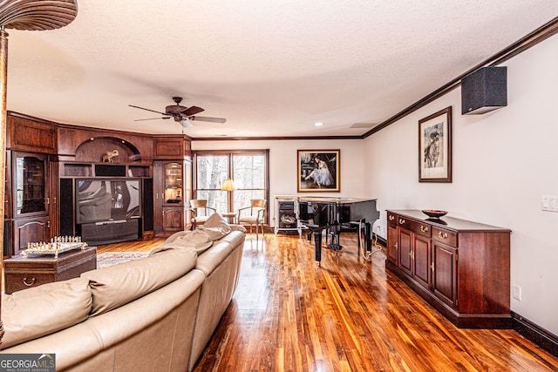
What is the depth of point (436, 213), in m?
3.247
